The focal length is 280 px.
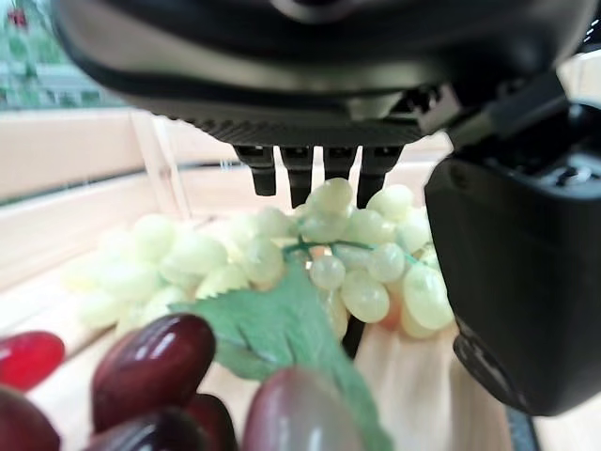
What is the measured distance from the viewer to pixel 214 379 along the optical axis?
0.115 m

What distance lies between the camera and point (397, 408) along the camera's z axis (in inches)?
4.37

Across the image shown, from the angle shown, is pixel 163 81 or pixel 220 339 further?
pixel 220 339

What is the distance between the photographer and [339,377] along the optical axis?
7.0 centimetres

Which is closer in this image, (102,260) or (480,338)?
(480,338)

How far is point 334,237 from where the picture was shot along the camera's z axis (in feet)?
0.456

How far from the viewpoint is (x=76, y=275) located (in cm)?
16.5

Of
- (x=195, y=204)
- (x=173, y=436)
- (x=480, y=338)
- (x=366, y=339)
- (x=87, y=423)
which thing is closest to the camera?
(x=173, y=436)

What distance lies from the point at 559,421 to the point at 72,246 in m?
0.387

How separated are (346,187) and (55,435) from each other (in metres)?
0.127

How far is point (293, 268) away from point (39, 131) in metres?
0.324

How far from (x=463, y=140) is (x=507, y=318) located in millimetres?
41

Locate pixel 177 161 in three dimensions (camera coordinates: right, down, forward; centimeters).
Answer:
(-17.5, -9.5, 36.4)

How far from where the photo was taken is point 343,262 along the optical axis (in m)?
0.139

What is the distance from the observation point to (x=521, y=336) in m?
0.064

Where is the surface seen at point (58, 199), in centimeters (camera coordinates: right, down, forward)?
(-25.5, -3.5, 28.2)

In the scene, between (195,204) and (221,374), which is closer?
(221,374)

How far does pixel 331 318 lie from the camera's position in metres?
0.135

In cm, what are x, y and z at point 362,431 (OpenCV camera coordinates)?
(1.1, 4.6, 6.7)

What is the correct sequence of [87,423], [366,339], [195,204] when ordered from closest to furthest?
[87,423]
[366,339]
[195,204]

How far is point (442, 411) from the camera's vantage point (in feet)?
0.355

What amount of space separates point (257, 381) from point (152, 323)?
3.4cm
